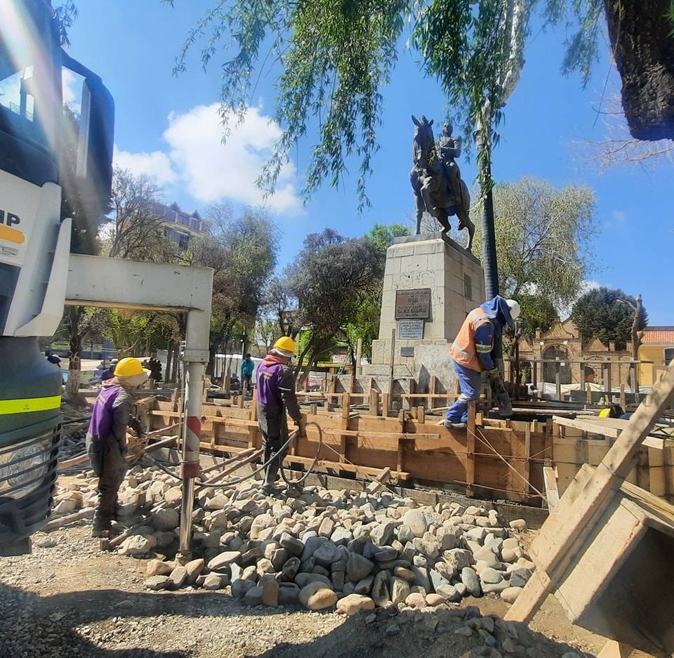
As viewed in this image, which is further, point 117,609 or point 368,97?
point 368,97

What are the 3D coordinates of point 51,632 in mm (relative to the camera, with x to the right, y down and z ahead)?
(-1800, 1912, 2975)

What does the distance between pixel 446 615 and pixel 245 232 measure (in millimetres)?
24729

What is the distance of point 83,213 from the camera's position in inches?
158

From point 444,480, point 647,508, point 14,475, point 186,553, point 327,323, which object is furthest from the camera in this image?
point 327,323

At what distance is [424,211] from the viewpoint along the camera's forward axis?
37.7 feet

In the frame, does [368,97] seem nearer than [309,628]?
No

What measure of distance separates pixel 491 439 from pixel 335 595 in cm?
270

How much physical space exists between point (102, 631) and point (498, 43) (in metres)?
5.08

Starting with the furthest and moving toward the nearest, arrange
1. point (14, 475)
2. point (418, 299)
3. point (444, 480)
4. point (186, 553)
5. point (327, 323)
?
point (327, 323) → point (418, 299) → point (444, 480) → point (186, 553) → point (14, 475)

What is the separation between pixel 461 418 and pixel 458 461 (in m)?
0.57

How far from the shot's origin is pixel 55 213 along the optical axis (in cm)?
285

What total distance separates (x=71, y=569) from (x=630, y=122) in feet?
17.6

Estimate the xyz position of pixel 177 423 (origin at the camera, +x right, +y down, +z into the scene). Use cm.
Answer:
(-274, 162, 812)

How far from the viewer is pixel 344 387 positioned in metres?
9.89

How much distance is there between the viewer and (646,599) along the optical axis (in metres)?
1.73

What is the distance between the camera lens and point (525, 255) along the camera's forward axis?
2620 centimetres

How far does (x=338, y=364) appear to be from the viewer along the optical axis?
1521 inches

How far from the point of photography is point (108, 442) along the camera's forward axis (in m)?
4.69

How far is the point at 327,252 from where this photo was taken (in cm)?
2619

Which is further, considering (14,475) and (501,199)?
(501,199)

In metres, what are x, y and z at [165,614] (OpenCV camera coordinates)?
(-1.19, 1.98, 3.28)

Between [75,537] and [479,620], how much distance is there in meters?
3.89
